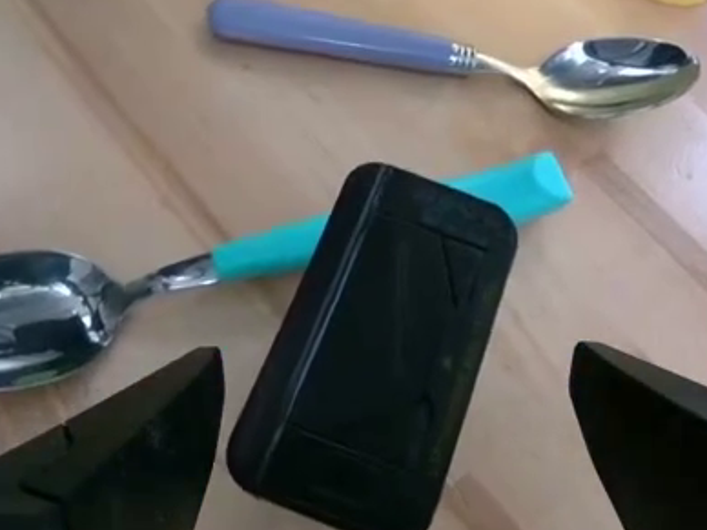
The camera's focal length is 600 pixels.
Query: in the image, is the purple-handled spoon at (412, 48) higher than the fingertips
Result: Yes.
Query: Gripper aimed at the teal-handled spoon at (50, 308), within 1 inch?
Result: No.
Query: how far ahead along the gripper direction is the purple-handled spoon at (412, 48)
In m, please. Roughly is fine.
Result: The purple-handled spoon at (412, 48): 0.13 meters.
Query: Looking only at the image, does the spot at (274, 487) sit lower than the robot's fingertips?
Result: Yes.
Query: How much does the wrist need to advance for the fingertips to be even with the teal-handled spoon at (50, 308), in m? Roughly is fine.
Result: Close to 0.05 meters.
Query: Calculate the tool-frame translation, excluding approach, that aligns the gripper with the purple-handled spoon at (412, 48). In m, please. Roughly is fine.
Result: Move 0.01 meters right and 0.06 meters up.
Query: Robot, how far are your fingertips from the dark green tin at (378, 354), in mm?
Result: Roughly 16 millimeters.
